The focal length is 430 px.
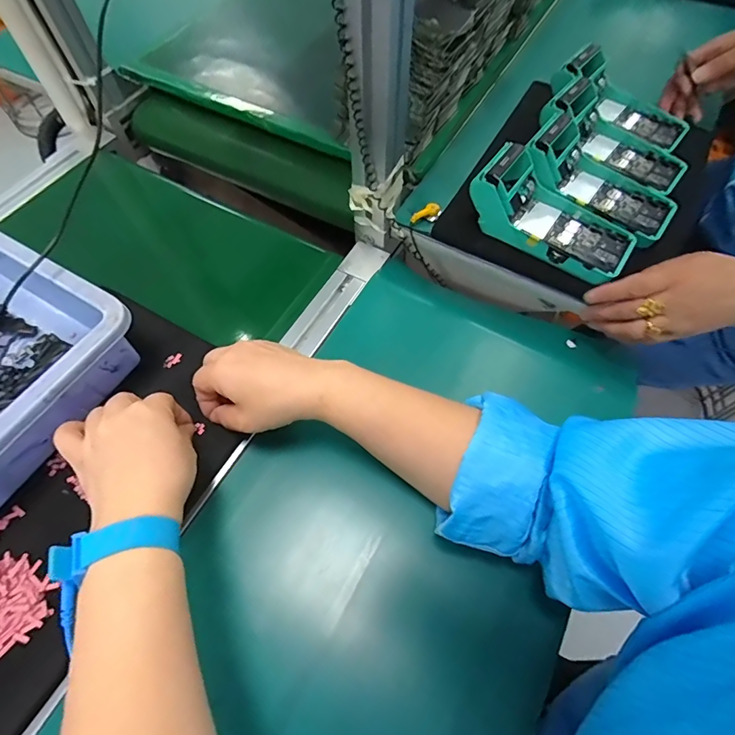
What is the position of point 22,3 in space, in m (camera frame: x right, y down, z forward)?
(-0.384, -0.405, 0.477)

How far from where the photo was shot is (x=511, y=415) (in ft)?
1.083

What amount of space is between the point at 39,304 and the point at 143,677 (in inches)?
16.06

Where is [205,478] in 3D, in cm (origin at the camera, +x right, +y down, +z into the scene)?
(-14.7, 10.1, 38.9)

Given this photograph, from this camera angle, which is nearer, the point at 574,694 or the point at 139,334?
the point at 574,694

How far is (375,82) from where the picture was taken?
35.7 centimetres

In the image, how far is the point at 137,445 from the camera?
0.981ft

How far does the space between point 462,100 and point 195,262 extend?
1.774ft

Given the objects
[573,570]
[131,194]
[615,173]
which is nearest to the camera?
[573,570]

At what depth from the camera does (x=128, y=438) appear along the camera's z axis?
0.990 ft

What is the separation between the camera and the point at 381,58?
33.9 centimetres

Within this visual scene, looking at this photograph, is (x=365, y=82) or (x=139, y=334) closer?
(x=365, y=82)

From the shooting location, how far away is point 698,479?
0.228 m

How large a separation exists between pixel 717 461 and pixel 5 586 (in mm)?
496

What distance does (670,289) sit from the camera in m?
0.378

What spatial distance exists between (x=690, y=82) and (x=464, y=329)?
16.22 inches

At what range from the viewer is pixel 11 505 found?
37.2cm

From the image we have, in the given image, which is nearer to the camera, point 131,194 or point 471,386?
point 471,386

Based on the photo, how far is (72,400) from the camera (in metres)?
0.376

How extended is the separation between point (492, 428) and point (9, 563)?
0.396m

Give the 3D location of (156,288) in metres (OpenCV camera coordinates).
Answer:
(-0.412, -0.154, 0.836)

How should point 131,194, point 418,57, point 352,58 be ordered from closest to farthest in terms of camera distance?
point 352,58
point 418,57
point 131,194

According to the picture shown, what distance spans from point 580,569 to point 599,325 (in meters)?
0.260
